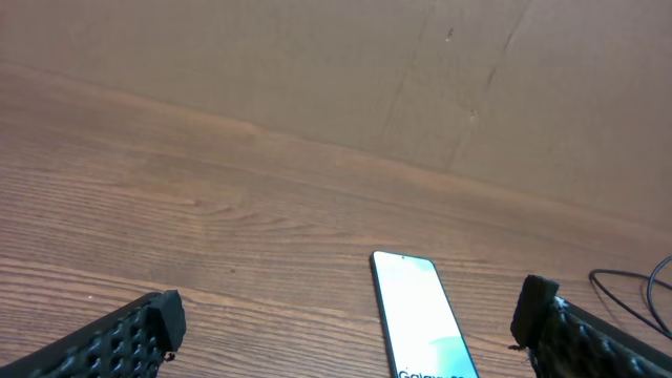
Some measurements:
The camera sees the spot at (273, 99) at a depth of 58.8 centimetres.
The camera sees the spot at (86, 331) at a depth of 6.7 centimetres.
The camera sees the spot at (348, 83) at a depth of 58.0 centimetres.
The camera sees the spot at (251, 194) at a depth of 42.3 centimetres.
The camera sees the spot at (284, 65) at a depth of 56.2 centimetres.
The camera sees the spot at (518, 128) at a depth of 62.8 centimetres.
